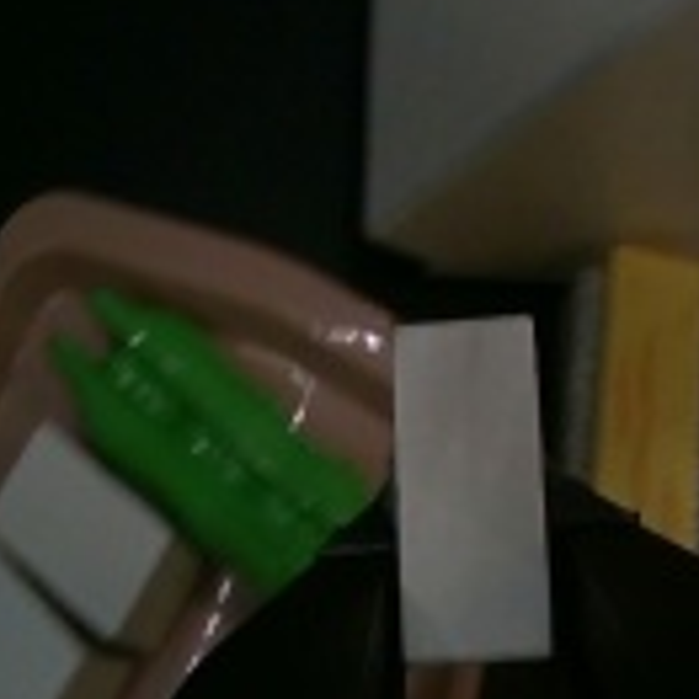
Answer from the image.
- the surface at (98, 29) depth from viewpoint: 31.0 cm
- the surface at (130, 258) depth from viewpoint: 26.3 cm
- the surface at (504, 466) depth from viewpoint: 10.7 cm
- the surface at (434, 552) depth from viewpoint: 10.6 cm
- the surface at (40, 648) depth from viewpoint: 20.2 cm
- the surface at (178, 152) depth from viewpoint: 29.6 cm
